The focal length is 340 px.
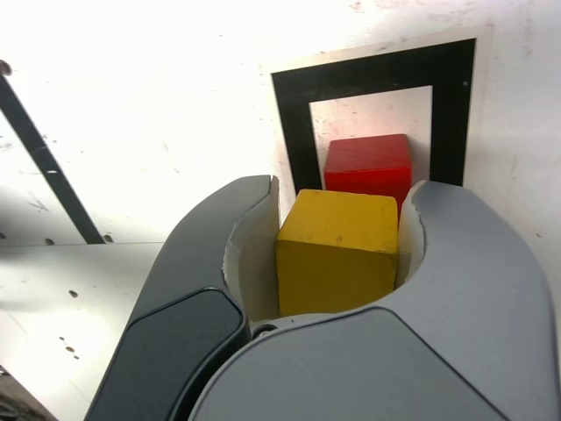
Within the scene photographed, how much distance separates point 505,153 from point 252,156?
13.8 cm

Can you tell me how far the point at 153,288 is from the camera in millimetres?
76

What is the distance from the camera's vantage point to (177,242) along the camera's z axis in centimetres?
8.8

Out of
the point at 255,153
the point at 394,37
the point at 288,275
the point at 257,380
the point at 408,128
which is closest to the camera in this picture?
the point at 257,380

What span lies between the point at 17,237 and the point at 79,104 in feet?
0.55

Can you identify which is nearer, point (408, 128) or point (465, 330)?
point (465, 330)

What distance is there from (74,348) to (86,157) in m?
0.28

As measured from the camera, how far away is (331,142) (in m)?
0.19

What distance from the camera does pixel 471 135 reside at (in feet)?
0.58

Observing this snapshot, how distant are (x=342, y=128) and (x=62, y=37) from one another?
166mm

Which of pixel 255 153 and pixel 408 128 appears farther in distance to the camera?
pixel 255 153

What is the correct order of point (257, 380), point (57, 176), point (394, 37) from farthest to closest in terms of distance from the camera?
point (57, 176) → point (394, 37) → point (257, 380)

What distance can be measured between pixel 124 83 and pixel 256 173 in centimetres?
9.4

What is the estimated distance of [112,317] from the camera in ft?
1.14

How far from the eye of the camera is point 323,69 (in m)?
0.17

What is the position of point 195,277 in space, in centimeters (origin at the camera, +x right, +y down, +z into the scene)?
(-1.9, 1.5, 7.7)

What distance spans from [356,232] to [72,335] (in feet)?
1.32

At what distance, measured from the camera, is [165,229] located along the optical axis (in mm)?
261

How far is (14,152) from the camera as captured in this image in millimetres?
248

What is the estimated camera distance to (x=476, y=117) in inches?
6.73

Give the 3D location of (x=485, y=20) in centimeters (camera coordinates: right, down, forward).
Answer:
(9.1, -8.3, 14.8)

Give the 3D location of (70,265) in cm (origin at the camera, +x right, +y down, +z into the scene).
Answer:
(-19.0, 5.0, 31.2)

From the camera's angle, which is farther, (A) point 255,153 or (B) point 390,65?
(A) point 255,153
